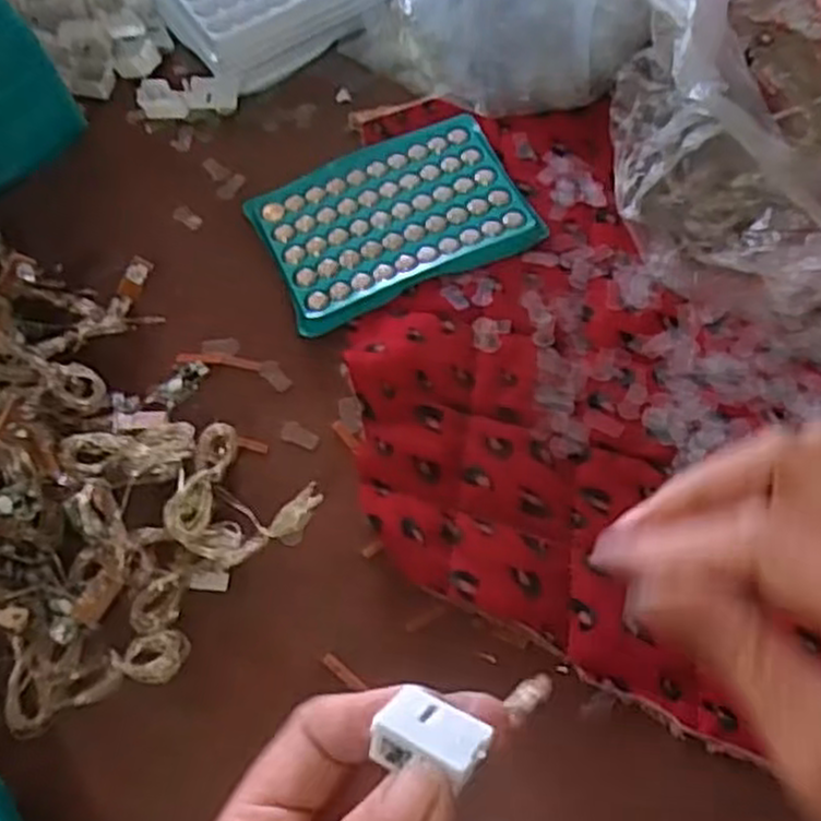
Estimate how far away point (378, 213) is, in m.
0.418
